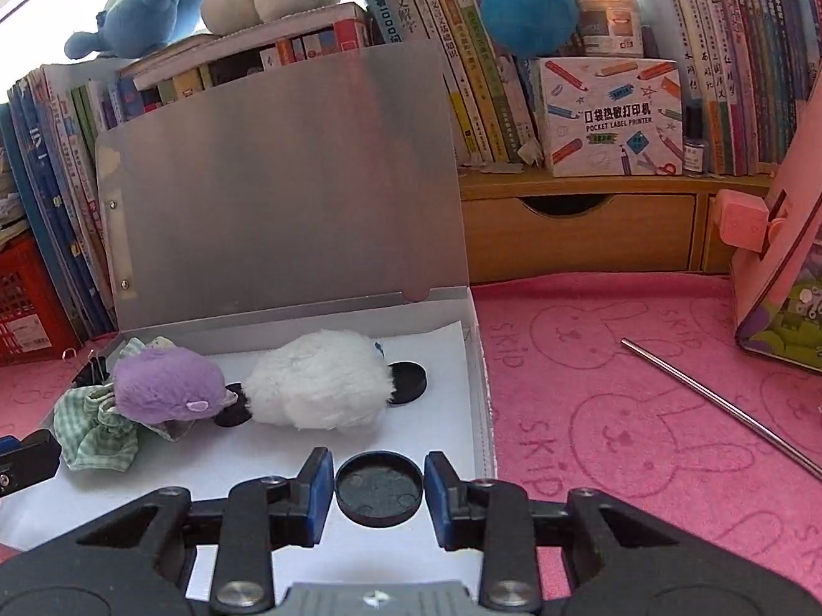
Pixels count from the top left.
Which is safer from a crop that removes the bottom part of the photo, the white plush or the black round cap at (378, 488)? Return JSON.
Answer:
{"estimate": "the white plush"}
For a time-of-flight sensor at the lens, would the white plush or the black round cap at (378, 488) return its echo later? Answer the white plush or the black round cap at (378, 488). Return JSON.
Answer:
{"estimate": "the white plush"}
